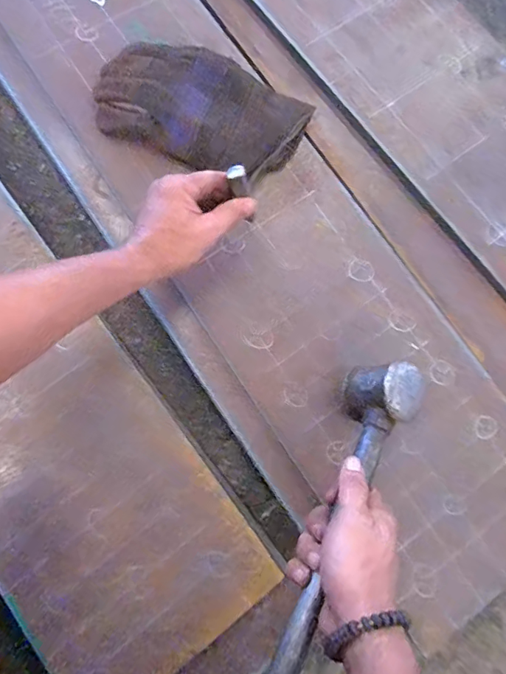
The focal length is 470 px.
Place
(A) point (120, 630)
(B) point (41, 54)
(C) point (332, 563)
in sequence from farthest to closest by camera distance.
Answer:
(B) point (41, 54) > (A) point (120, 630) > (C) point (332, 563)

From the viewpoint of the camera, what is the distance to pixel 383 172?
55.2 centimetres

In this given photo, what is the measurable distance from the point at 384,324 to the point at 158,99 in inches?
13.41

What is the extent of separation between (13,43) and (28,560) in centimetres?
57.3

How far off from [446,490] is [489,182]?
1.140 ft

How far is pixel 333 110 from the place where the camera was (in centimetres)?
55.3

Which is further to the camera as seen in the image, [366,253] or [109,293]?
[366,253]

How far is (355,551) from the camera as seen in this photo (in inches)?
14.01

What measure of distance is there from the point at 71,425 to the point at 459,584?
406 millimetres

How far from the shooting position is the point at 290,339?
0.494 meters

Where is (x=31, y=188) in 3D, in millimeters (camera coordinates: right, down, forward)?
(-319, -215, 650)

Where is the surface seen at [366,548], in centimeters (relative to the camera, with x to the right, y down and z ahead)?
(8.1, 15.0, 35.6)

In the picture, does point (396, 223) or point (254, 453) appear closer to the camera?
point (254, 453)

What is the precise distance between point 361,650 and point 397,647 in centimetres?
2.5

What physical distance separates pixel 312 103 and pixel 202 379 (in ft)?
1.124

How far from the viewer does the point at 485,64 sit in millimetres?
587

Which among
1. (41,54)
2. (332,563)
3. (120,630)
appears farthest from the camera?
(41,54)

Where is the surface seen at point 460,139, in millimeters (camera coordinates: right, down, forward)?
(243, -234, 552)

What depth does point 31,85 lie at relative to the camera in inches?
21.01

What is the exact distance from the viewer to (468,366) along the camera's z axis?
51.1cm

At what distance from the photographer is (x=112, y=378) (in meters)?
0.491

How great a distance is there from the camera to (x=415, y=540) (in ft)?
1.552

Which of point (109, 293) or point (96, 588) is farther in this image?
point (96, 588)
